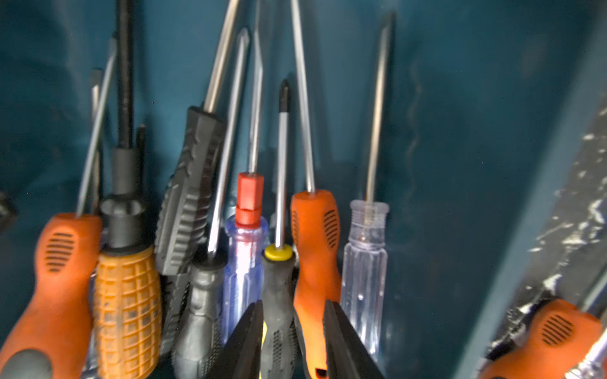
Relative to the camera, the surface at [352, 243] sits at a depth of 10 cm.
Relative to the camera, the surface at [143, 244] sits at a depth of 10 cm.
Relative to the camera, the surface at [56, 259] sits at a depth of 9 cm.
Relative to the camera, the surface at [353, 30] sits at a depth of 9 cm.
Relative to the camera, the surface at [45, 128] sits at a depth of 9 cm.
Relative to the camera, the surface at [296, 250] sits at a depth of 11 cm.
